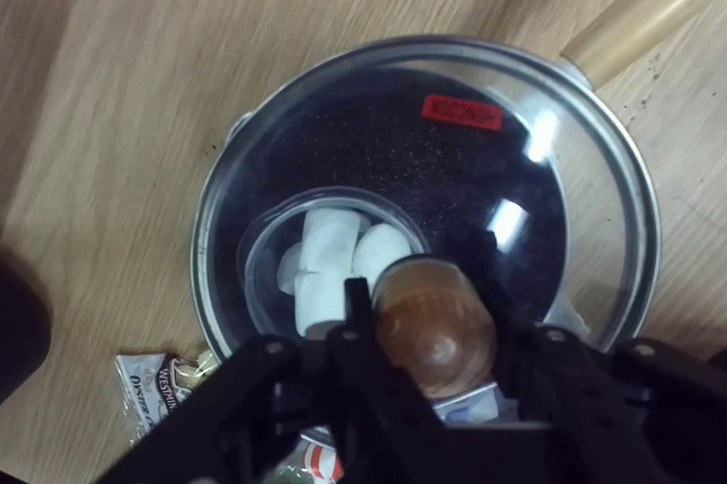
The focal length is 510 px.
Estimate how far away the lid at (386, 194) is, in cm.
18.9
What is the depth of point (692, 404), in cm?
10.6
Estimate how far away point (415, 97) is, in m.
0.189
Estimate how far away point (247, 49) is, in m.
0.275
